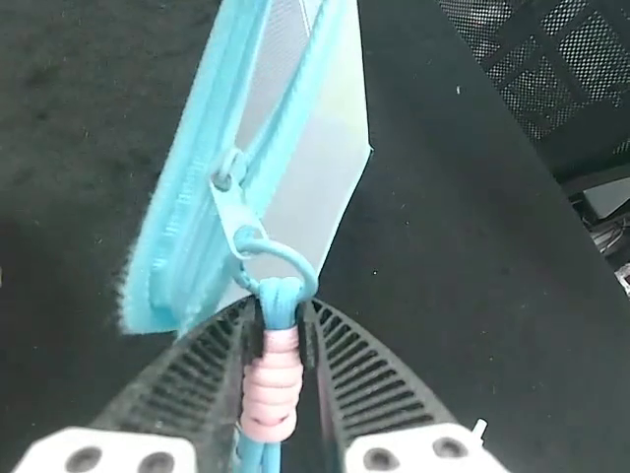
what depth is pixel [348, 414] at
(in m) Looks like 0.087 metres.
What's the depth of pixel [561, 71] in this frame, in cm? Maybe 47.9 centimetres.
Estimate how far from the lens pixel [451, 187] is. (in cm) Approximately 40.2 centimetres.
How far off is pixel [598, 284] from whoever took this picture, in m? About 0.428 metres.
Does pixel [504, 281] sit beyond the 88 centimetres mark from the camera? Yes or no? no
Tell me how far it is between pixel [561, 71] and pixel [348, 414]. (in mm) Just about 515 millimetres.
